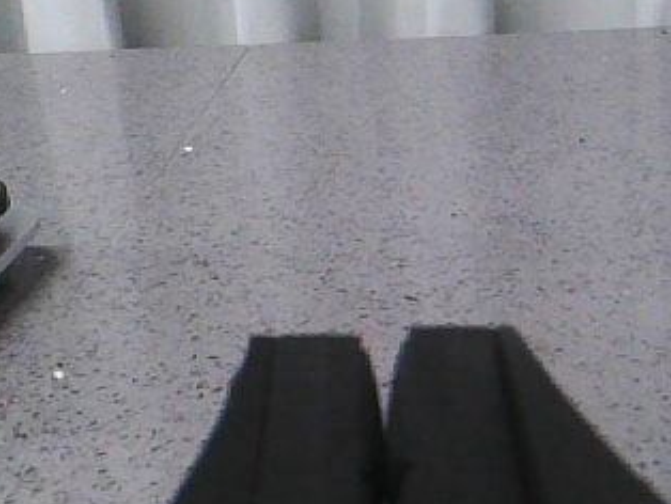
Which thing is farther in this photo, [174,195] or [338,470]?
[174,195]

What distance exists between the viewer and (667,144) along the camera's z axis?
486 millimetres

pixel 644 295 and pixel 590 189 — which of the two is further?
pixel 590 189

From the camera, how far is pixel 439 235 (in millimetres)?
414

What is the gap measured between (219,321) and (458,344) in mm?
265

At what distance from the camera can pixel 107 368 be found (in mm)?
345

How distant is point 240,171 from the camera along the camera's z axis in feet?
1.613

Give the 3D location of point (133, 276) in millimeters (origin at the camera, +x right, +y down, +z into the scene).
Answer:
(-76, 9, 401)

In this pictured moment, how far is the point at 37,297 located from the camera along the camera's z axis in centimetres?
39.3

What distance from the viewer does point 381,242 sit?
0.412m

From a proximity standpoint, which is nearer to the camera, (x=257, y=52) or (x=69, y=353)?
(x=69, y=353)

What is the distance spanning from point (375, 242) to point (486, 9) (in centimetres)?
33.8

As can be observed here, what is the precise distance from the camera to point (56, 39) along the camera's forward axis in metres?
0.726

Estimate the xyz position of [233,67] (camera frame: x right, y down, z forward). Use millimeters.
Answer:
(-65, -117, 663)

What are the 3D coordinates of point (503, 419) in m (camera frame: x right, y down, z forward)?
(0.015, 0.014, 0.094)

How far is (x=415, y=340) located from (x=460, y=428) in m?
0.017

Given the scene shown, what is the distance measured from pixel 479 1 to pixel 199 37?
20.4cm

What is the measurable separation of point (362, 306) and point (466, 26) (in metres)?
0.378

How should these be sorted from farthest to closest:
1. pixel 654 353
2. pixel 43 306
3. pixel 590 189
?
pixel 590 189 → pixel 43 306 → pixel 654 353

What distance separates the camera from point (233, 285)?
39.0 cm

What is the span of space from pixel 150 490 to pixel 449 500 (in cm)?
21.6

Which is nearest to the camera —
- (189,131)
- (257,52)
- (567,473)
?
(567,473)

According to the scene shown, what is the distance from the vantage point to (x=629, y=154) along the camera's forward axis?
0.475 metres
